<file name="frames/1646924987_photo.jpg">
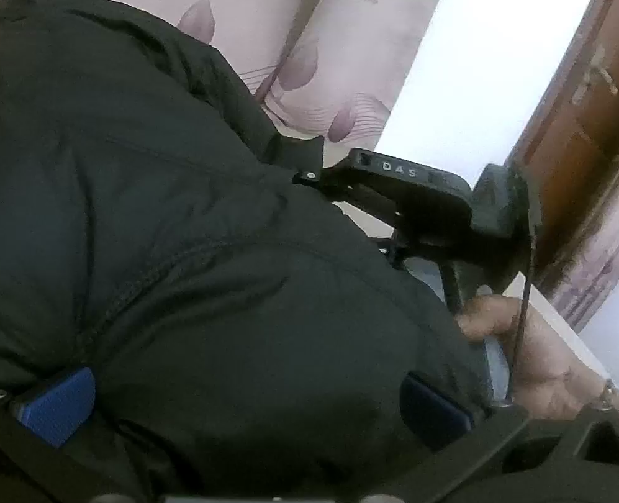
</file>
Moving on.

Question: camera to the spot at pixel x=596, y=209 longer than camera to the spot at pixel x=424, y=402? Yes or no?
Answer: Yes.

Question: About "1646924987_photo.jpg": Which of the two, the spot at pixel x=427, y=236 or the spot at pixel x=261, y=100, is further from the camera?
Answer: The spot at pixel x=261, y=100.

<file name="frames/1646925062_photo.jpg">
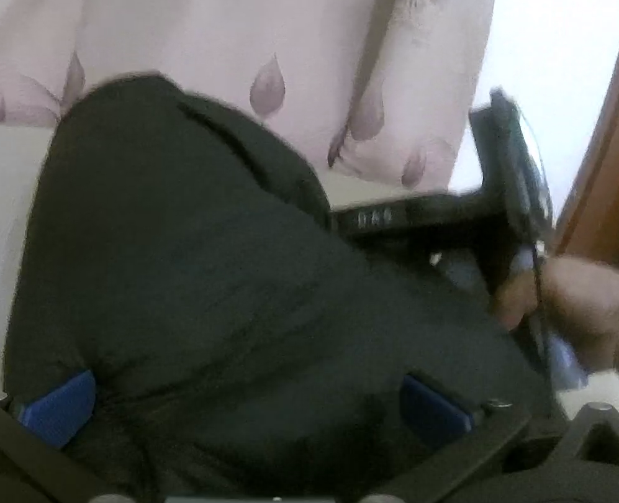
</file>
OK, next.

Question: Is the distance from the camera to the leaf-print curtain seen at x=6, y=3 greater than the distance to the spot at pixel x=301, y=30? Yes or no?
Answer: No.

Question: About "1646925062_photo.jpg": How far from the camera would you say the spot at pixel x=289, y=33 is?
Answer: 594 mm.

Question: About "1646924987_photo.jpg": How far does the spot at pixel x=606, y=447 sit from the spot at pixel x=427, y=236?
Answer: 241 mm.

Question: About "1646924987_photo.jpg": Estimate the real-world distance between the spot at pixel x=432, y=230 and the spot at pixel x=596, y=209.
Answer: 1126 mm.

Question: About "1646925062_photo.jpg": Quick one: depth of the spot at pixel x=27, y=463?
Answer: 61 mm.

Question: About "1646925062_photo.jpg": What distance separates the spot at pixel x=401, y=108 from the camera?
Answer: 683 mm.

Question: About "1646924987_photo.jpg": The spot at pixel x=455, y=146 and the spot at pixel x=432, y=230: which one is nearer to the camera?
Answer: The spot at pixel x=432, y=230.

